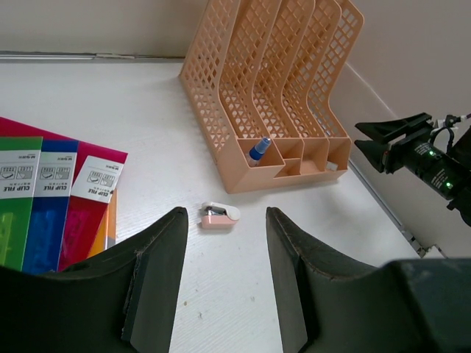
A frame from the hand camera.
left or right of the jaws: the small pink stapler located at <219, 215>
In this image, the small pink stapler located at <219, 215> sits on the gripper's left.
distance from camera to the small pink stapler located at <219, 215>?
The depth of the small pink stapler located at <219, 215> is 47.9 cm.
